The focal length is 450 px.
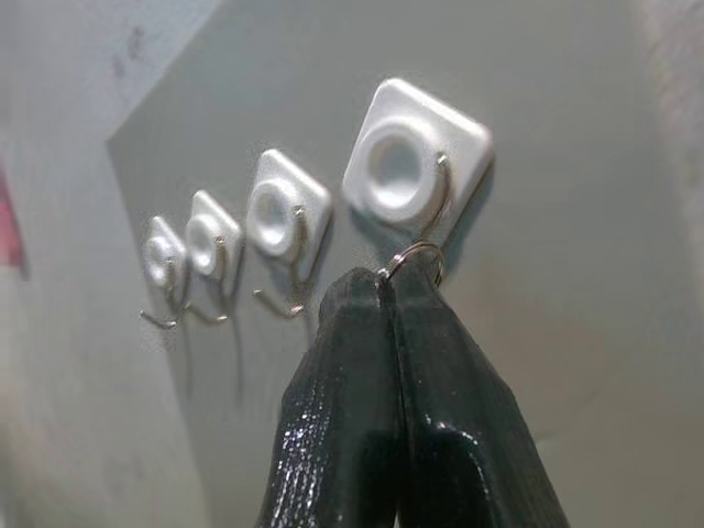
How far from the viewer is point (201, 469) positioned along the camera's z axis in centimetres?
31.1

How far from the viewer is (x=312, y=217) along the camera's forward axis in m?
0.166

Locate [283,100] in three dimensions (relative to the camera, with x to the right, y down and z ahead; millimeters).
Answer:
(-26, -60, 166)

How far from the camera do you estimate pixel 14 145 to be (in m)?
0.488

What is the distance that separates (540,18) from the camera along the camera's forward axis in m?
0.099

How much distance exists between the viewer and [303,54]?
0.504 feet

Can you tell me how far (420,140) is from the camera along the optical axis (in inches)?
4.77

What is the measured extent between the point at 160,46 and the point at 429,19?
17.4cm

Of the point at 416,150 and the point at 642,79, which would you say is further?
the point at 416,150

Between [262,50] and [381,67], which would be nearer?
[381,67]

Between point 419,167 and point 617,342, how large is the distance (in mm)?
65

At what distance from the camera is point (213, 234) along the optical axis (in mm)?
214

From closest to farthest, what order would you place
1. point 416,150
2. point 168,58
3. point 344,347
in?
point 344,347
point 416,150
point 168,58

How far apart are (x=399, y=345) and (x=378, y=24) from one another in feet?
0.329

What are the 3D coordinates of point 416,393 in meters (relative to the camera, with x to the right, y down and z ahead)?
(0.009, 0.019, 0.062)

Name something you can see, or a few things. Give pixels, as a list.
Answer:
- ring (416,260)

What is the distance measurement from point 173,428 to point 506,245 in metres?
0.317

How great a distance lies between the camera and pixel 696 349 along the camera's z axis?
91 mm
